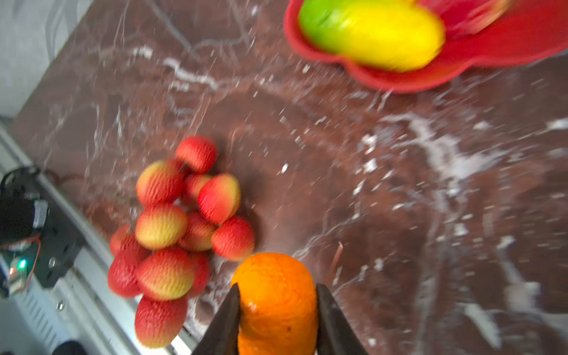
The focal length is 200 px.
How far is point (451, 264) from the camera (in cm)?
15.8
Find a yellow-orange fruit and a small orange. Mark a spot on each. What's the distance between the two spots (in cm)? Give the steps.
Yellow-orange fruit: at (162, 221), depth ≈ 15.2 cm
Small orange: at (279, 301), depth ≈ 7.6 cm
Gap across the image ≈ 8.8 cm
Depth gap = 15.2 − 7.6 = 7.6 cm
Total distance = √(gap across the image² + depth gap²) = √(8.8² + 7.6²) = 11.6 cm
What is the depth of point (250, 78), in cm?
25.1
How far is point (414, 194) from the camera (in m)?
0.175
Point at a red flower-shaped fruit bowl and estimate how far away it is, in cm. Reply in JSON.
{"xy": [494, 48], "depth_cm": 16.0}
